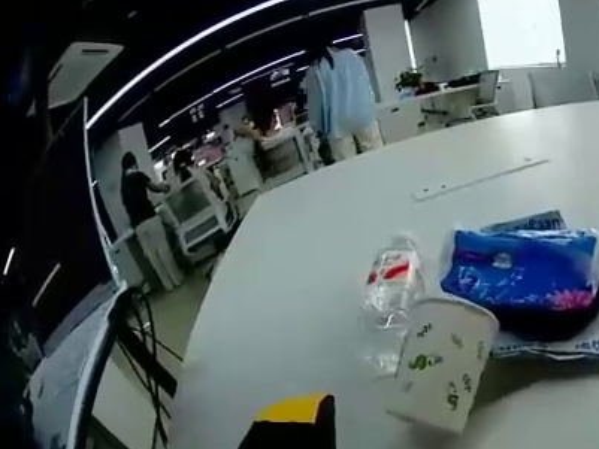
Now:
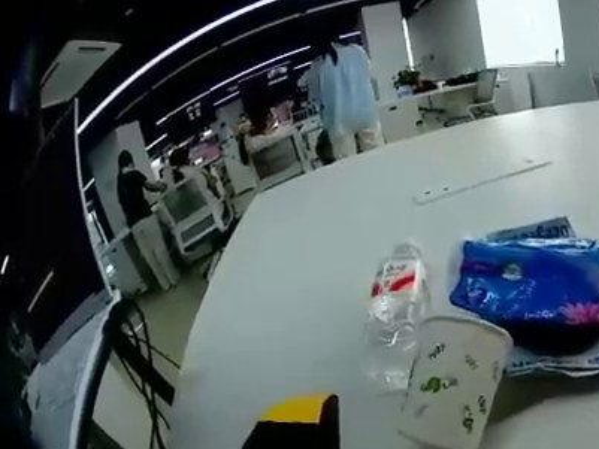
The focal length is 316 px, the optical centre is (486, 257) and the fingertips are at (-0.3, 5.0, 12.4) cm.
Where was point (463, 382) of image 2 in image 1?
[448, 360]
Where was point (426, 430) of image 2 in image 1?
[412, 406]
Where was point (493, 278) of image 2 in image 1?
[483, 267]
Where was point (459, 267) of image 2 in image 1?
[451, 256]
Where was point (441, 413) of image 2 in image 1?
[427, 390]
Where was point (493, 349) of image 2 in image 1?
[479, 330]
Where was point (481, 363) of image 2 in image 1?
[467, 342]
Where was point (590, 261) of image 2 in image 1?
[578, 250]
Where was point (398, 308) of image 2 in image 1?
[393, 295]
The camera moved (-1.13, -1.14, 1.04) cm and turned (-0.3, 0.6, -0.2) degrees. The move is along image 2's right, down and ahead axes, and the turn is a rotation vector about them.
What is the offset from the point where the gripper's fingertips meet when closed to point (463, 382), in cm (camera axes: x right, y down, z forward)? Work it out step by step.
Same point in image 1: (448, 360)
Lens distortion: too large to triangulate
Estimated depth ≈ 17.2 cm
Right of the camera ≈ -1.3 cm
Down from the camera ≈ 7.2 cm
Offset = (right, down, depth) − fingertips = (-1.3, 7.2, 17.2) − (-0.3, 5.0, 12.4) = (-1.0, 2.2, 4.8) cm
If I closed now, would that point be between the fingertips? no
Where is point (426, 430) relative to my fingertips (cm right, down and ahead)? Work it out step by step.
Same point in image 1: (412, 406)
Lens distortion: too large to triangulate
Estimated depth ≈ 15.9 cm
Right of the camera ≈ -3.4 cm
Down from the camera ≈ 9.9 cm
Offset = (right, down, depth) − fingertips = (-3.4, 9.9, 15.9) − (-0.3, 5.0, 12.4) = (-3.1, 4.9, 3.5) cm
If I closed now, would that point be between the fingertips? no
